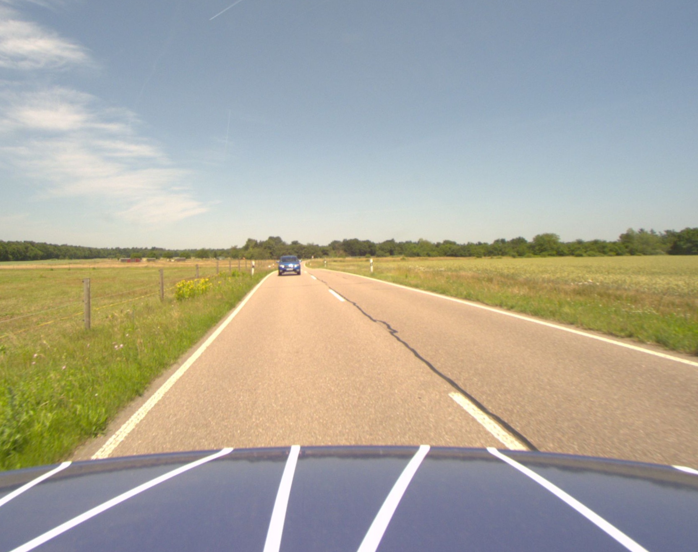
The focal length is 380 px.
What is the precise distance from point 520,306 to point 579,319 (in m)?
2.01

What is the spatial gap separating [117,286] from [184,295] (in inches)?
574

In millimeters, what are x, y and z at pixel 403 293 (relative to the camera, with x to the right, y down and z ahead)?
(2034, 641, 15268)

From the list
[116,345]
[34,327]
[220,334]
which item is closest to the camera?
[116,345]

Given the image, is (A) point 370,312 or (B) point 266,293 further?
(B) point 266,293

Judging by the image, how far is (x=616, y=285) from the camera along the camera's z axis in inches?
675

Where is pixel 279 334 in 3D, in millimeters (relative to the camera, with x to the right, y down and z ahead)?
(-1476, 1209, 7882)

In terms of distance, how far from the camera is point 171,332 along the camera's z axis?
722cm

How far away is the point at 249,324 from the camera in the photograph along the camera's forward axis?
9050 mm

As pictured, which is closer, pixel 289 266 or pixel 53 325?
pixel 53 325

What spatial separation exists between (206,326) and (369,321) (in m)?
3.75

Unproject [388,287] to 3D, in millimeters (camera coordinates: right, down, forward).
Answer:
(1679, 506, 17949)

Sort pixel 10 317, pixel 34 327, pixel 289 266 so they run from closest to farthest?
1. pixel 34 327
2. pixel 10 317
3. pixel 289 266

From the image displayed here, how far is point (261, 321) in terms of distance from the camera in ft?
30.8

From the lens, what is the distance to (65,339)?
8.40 m

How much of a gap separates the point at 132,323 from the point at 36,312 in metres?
8.20

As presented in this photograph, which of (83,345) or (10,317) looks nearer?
(83,345)

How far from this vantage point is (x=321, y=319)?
952cm

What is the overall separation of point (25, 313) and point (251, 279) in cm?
1043

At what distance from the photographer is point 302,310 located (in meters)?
11.0

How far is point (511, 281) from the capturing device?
2241 cm

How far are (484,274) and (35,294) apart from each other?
83.7ft

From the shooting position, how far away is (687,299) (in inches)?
567
